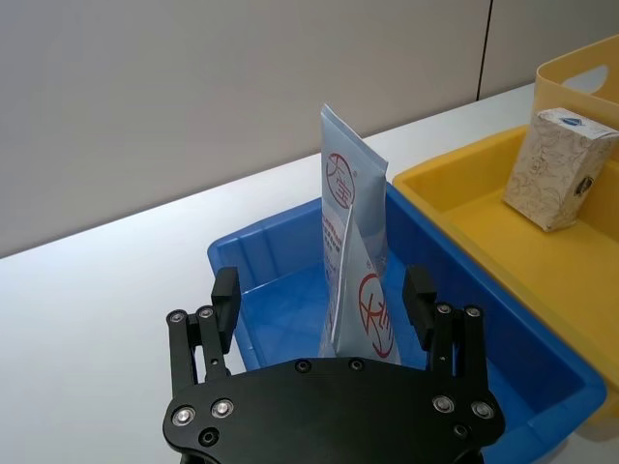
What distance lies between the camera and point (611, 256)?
344 millimetres

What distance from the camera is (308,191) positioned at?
473 millimetres

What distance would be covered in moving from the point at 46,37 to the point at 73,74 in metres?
0.036

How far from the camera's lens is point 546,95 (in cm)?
37.3

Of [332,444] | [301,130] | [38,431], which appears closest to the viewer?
[332,444]

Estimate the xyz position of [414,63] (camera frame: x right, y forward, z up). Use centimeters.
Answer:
(14.7, 52.3, 23.6)

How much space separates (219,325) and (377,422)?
0.077m

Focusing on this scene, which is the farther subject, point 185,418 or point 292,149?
point 292,149

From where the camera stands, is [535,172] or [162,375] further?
[535,172]

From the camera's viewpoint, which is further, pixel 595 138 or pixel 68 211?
pixel 68 211

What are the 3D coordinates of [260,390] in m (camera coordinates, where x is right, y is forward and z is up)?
(-0.014, 0.114, -0.047)

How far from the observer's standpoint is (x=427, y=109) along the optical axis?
1.911 ft

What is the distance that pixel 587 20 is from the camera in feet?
1.968

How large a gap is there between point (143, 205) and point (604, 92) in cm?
58.7

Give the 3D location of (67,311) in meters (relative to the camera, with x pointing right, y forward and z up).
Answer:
(-0.237, 0.370, -0.077)

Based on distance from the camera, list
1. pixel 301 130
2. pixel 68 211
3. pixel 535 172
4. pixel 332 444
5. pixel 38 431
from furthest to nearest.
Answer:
1. pixel 301 130
2. pixel 68 211
3. pixel 535 172
4. pixel 38 431
5. pixel 332 444

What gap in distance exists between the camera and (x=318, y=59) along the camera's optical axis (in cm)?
46.5

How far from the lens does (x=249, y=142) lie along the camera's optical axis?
1.619 ft

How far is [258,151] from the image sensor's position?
0.507 m

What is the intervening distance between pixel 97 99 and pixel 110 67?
0.036 meters

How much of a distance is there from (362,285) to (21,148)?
0.403 meters

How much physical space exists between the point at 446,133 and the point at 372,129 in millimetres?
105

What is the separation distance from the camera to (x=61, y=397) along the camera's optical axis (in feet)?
0.994
